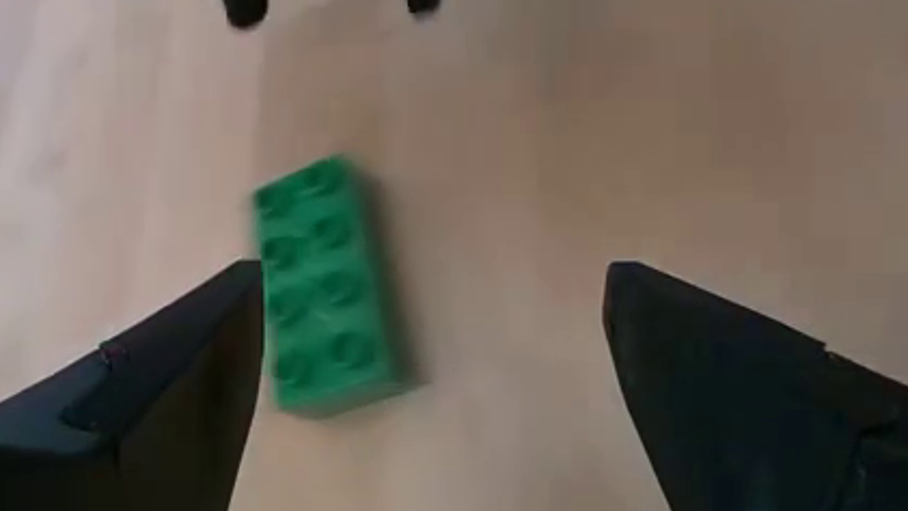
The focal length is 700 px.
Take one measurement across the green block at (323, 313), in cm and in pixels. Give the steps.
True span: about 6.4 cm
Endpoints: (294, 173), (343, 408)
Apparent span = sqrt((343 - 294)^2 + (408 - 173)^2) = 240 px
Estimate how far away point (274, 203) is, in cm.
19.3
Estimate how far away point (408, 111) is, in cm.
21.1
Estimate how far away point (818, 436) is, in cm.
6.2
